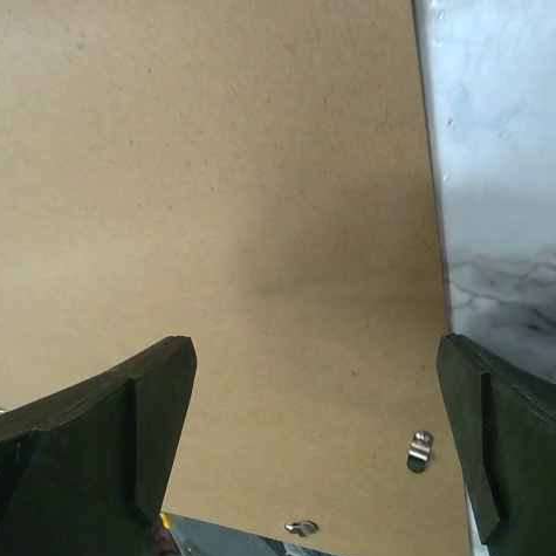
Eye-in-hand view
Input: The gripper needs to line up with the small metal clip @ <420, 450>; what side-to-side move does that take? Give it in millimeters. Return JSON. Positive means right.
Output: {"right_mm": 41}
